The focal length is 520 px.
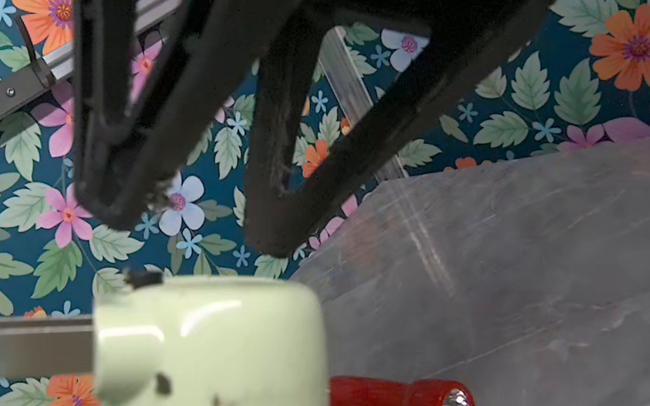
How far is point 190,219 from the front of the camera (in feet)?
2.248

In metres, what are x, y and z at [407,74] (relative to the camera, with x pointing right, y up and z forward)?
(0.017, 0.026, 0.122)

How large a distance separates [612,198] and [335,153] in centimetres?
51.2

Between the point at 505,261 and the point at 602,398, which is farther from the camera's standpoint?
the point at 505,261

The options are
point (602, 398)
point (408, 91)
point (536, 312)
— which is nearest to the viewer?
point (408, 91)

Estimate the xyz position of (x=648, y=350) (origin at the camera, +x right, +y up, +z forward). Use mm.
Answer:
(211, -95, 391)

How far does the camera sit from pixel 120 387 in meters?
0.063

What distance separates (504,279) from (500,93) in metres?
0.311

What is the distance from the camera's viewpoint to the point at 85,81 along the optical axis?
0.089 m

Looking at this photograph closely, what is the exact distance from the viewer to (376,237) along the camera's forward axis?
0.736m

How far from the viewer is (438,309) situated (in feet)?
1.747

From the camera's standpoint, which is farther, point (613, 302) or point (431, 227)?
point (431, 227)

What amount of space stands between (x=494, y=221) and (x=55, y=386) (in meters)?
0.540

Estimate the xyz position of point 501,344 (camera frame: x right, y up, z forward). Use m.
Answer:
(0.138, -0.111, 0.453)

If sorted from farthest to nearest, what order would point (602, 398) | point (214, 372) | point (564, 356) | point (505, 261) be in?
1. point (505, 261)
2. point (564, 356)
3. point (602, 398)
4. point (214, 372)

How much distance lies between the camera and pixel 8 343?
0.070 meters

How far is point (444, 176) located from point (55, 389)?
23.54 inches

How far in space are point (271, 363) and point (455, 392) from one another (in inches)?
13.03

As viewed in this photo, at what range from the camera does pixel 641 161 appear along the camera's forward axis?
1.954 ft

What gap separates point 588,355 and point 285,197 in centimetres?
35.0

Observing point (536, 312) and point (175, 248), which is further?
point (175, 248)

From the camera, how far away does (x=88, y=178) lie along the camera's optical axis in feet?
0.289

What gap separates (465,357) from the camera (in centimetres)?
45.6
